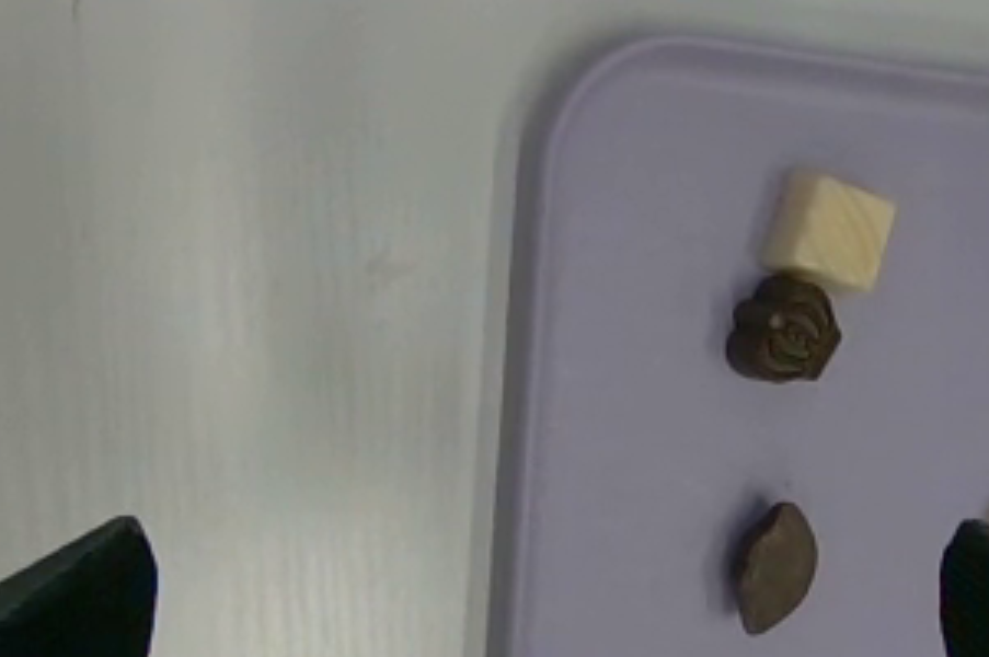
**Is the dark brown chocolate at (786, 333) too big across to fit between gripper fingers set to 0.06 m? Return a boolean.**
False

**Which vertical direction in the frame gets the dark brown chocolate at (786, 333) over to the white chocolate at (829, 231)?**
Up.

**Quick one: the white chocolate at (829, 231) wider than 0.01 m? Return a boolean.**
True

